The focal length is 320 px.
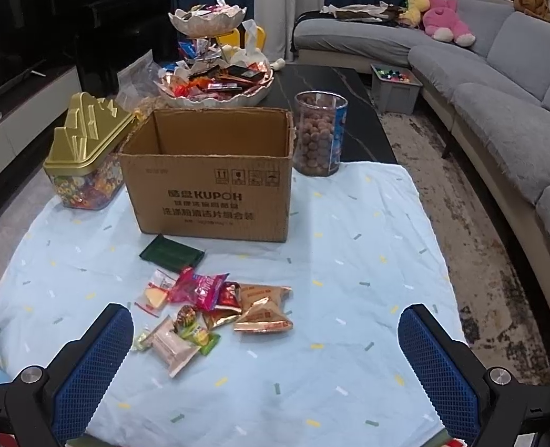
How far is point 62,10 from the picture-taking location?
4.423 ft

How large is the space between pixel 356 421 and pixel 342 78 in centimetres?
106.2

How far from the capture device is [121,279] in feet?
1.407

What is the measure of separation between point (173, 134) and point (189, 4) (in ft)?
7.997

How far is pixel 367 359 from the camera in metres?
0.352

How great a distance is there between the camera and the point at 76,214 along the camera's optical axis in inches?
20.70

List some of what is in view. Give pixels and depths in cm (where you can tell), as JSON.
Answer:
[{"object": "dark green packet", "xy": [171, 252], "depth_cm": 46.0}, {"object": "gold-lidded clear candy tub", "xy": [87, 158]}, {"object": "light blue cloth", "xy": [314, 346], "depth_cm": 36.7}, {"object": "open cardboard box", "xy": [214, 174], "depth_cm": 40.4}]

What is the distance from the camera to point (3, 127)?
1013 millimetres

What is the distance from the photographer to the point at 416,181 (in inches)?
50.92

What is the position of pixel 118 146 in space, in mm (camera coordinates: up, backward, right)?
(145, -554, -299)

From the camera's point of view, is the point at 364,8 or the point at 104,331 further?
the point at 364,8

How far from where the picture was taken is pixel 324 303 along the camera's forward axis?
1.352 ft

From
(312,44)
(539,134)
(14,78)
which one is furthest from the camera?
(312,44)

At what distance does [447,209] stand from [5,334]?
1383mm

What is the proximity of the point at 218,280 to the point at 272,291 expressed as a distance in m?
0.073

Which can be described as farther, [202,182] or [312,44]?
[312,44]

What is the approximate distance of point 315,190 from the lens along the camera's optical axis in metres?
0.580

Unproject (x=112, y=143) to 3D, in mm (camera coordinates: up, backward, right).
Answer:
(145, -528, -298)
